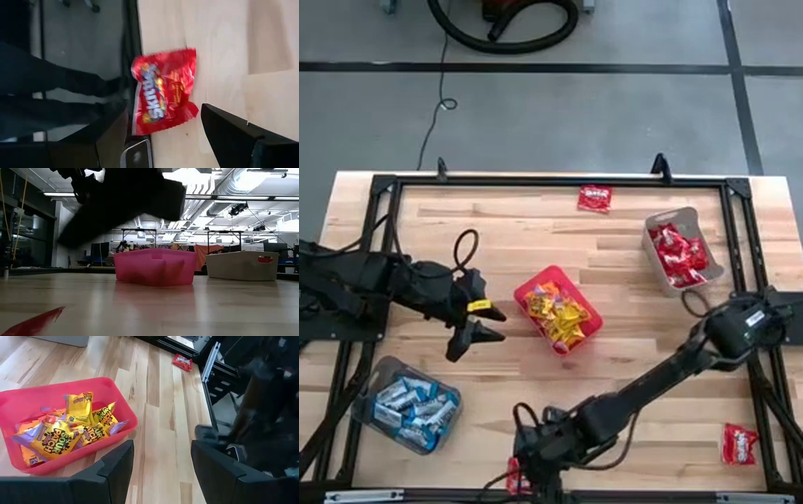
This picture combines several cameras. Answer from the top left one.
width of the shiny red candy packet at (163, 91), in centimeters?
About 5.6 cm
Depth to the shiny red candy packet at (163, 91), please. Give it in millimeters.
About 150 mm
